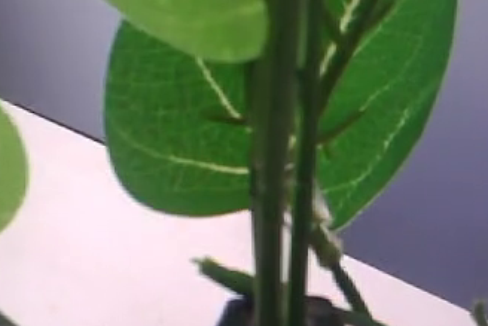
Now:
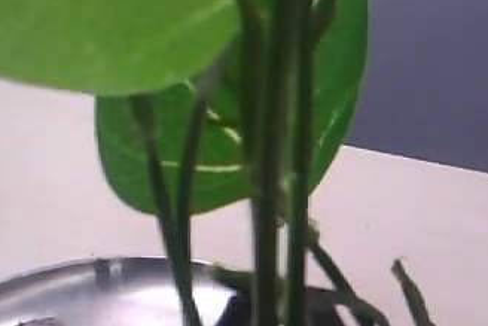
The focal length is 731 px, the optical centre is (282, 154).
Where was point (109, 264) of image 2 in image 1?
out of view
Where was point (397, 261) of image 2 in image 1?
out of view
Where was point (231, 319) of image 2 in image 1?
on the gripper
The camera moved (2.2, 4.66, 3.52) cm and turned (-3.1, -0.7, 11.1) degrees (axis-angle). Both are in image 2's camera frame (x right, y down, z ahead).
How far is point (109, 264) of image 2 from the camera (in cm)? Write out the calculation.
In image 1: out of view, so can't triangulate
Estimated depth ≈ 40.8 cm
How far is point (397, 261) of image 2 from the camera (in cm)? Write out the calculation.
In image 1: out of view, so can't triangulate
Estimated depth ≈ 40.1 cm
